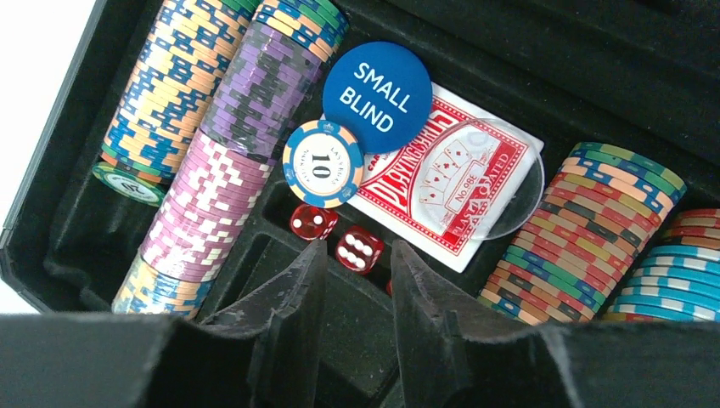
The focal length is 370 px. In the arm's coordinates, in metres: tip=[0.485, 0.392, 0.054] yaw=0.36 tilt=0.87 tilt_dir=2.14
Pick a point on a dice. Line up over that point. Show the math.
Dice: at (313, 220)
Where the gripper would land: (371, 237)
Error right in the image ≈ -0.028 m
Error up in the image ≈ 0.008 m
Image right, in the arm's axes = (cos(yaw), sin(yaw)) = (cos(0.36), sin(0.36)) = (0.936, 0.352)
Image up, in the arm's axes = (-sin(yaw), cos(yaw)) = (-0.352, 0.936)
Move = error right × image right + error up × image up = -0.028 × (0.936, 0.352) + 0.008 × (-0.352, 0.936) = (-0.029, -0.002) m
New position = tip + move = (0.485, 0.392) + (-0.029, -0.002) = (0.456, 0.390) m
Length of the move = √((-0.029)² + (-0.002)²) = 0.029 m
Already lined up (within 0.02 m)? 0.029 ≥ 0.02, so no
